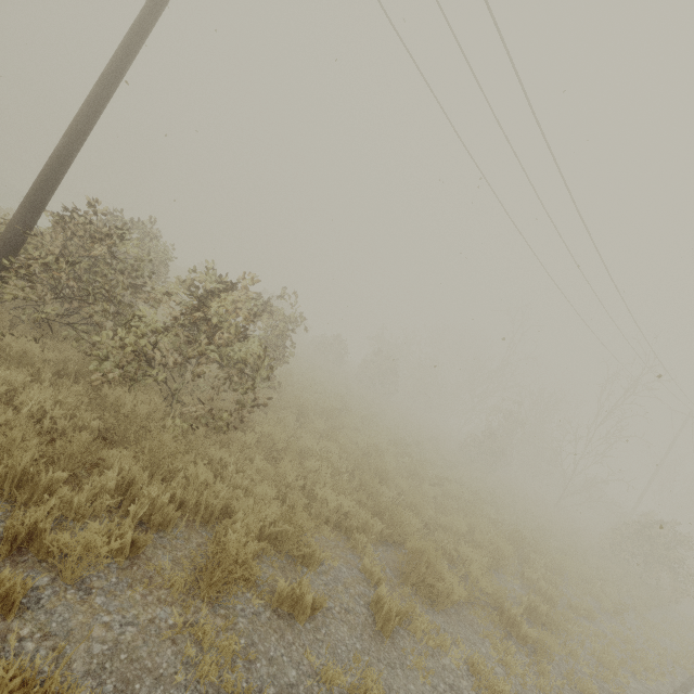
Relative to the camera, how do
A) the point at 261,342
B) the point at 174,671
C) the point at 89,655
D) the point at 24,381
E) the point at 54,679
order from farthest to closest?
the point at 261,342 > the point at 24,381 > the point at 174,671 > the point at 89,655 > the point at 54,679

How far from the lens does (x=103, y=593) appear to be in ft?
9.43

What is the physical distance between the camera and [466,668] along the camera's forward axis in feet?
14.6

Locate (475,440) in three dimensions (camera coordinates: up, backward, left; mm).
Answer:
(-5824, -21547, -7979)

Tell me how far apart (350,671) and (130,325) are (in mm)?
5471

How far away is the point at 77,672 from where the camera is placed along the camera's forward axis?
232 cm

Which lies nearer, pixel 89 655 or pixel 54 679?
pixel 54 679

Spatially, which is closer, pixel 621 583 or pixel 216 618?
pixel 216 618

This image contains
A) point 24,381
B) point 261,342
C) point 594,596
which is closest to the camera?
point 24,381

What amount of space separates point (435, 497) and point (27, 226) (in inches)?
462

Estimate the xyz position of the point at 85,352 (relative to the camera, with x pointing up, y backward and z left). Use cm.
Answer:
(-10, -579, 437)

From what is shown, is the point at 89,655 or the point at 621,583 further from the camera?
the point at 621,583

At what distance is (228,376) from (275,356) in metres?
3.25

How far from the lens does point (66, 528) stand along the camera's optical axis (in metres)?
3.22

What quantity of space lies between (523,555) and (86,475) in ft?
36.7

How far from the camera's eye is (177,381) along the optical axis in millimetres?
7312

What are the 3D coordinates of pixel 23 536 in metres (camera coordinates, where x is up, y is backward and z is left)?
(-1.52, -2.79, 2.60)

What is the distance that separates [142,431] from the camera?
504 centimetres

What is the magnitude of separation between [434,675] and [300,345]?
24002 millimetres

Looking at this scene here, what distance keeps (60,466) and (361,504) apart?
4.99 metres

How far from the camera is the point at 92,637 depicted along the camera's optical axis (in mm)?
2557

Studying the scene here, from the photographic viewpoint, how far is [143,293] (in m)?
7.11
